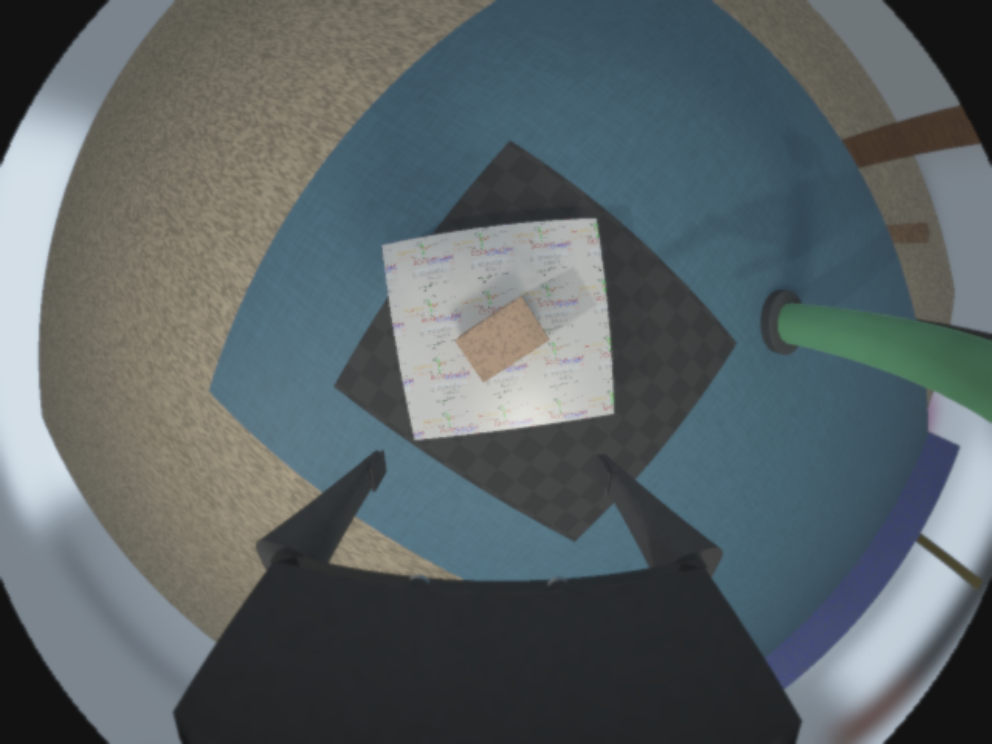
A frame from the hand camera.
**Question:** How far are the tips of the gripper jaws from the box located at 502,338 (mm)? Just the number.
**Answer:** 118

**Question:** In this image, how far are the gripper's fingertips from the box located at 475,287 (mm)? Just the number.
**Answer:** 179

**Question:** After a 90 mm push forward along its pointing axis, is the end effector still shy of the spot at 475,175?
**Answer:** yes

